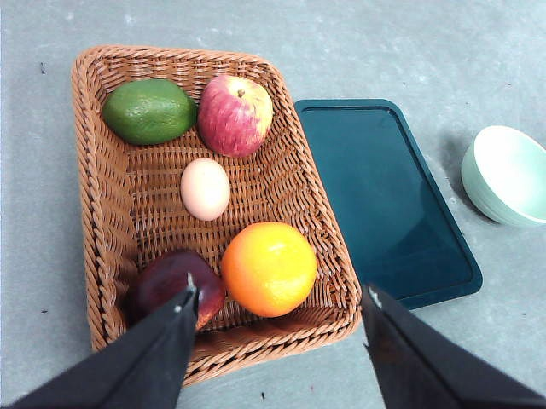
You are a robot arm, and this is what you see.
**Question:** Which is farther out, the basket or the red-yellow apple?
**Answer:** red-yellow apple

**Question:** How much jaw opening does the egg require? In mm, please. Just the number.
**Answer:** 43

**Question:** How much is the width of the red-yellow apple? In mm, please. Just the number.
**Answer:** 69

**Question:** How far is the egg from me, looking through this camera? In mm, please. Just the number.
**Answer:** 336

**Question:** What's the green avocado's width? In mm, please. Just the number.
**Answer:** 57

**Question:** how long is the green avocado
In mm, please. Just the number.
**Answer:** 83

